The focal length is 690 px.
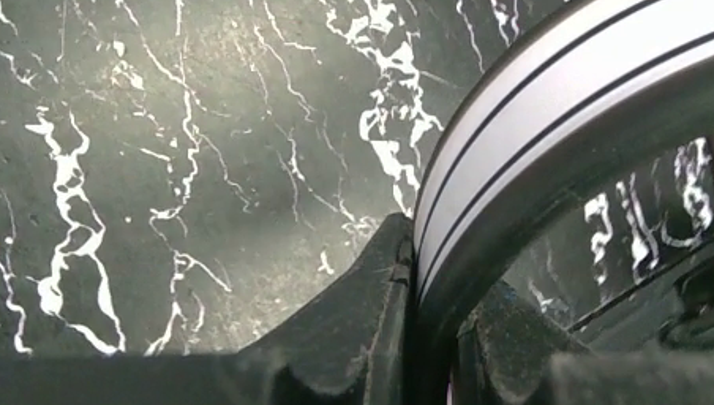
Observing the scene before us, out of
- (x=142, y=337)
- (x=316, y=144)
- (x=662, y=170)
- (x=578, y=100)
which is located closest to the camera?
(x=578, y=100)

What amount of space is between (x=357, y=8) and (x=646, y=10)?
396 mm

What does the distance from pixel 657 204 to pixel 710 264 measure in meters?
0.080

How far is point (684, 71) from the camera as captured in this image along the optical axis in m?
0.075

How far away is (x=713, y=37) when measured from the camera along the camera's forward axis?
0.076m

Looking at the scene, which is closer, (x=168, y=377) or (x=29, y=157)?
(x=168, y=377)

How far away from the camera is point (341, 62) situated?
463 mm

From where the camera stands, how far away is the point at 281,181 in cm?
45.4

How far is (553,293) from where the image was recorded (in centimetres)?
52.7

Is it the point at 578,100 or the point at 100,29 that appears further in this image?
the point at 100,29

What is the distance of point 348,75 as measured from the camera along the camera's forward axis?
465 millimetres

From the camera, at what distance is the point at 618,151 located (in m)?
0.077

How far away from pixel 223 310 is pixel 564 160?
1.270ft

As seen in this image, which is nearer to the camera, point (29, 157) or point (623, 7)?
point (623, 7)

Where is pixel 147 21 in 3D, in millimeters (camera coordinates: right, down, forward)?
(-125, -110, 423)

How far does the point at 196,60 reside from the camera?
0.433 metres

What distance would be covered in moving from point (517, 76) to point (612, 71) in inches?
0.72

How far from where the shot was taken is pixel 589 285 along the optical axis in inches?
21.18

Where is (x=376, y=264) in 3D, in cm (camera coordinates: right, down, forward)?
(0.4, 1.0, 11.0)

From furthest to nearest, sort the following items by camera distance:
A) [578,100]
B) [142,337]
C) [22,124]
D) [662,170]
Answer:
[662,170]
[142,337]
[22,124]
[578,100]

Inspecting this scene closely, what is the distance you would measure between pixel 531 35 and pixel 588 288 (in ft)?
1.553

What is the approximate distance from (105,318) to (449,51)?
0.284m

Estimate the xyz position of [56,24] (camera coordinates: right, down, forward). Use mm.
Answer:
(-171, -103, 407)
